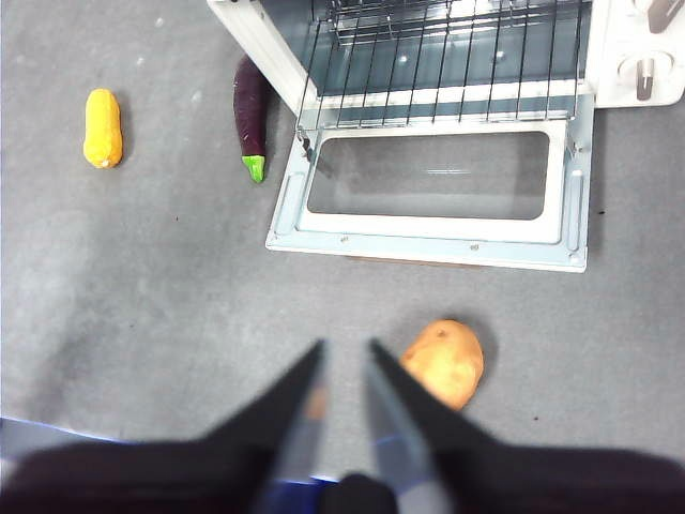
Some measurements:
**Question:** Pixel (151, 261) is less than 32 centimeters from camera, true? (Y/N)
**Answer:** N

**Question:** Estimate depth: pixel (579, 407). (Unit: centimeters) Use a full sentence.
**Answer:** In camera coordinates, pixel (579, 407) has a depth of 38.5 centimeters.

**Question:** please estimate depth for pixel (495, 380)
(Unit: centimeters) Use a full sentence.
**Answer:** Pixel (495, 380) lies at roughly 41.3 centimeters from the camera.

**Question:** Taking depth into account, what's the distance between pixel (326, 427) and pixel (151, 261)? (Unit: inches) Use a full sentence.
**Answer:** Between pixel (326, 427) and pixel (151, 261), the distance is 11.6 inches.

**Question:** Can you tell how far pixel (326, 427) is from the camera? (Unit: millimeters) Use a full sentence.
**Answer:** Relative to the camera, pixel (326, 427) sits at a depth of 449 millimeters.

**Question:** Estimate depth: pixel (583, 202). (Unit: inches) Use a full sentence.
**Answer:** From where the picture was taken, pixel (583, 202) is about 15.5 inches away.

